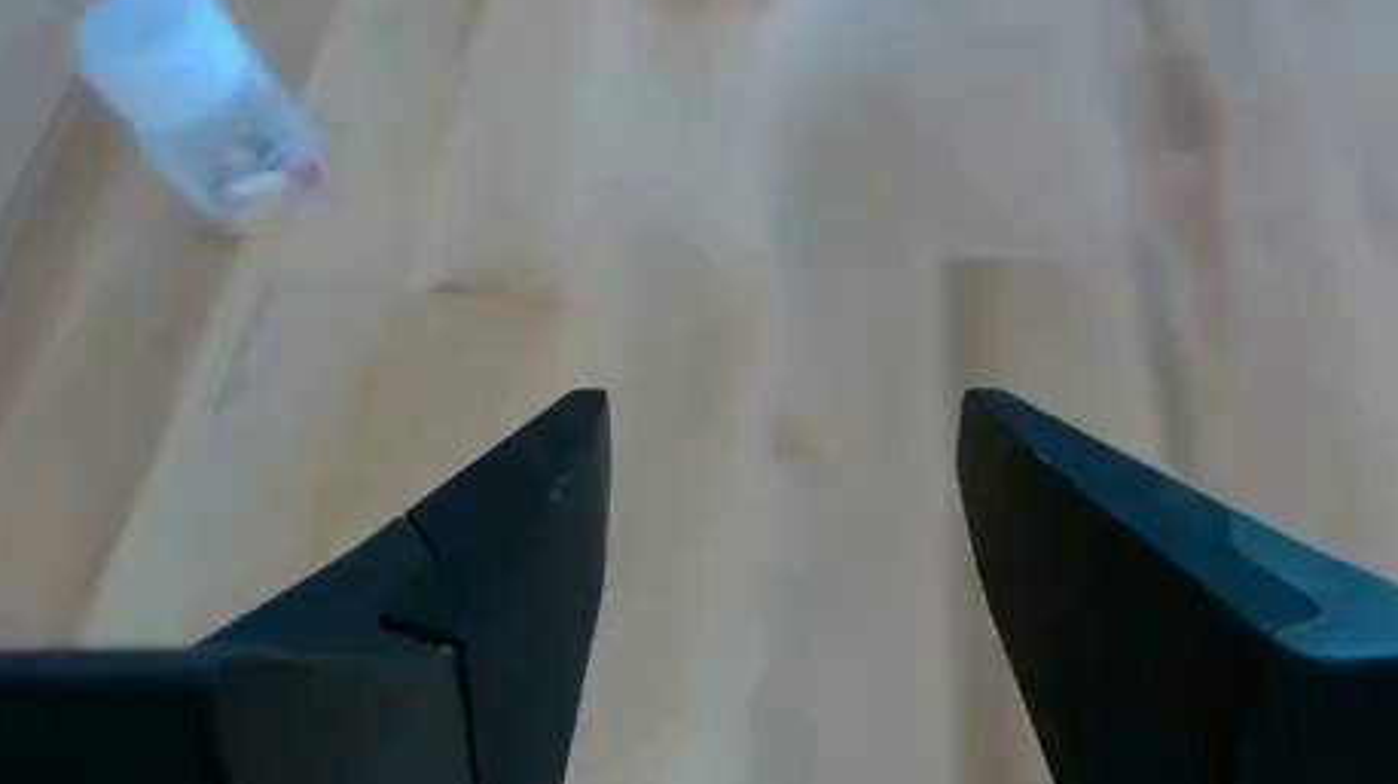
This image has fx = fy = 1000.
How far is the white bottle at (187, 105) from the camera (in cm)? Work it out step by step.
True size ≈ 3.2 cm
Endpoints: (141, 139), (257, 55)
Size in pixels = √((257 - 141)² + (139 - 55)²) = 143 px
Distance from the camera = focal length × true size / size in pixels = 1000 × 3.2 / 143 = 22.4 cm
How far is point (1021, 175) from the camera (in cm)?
23.8
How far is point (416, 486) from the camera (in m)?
0.213
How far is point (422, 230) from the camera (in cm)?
25.0
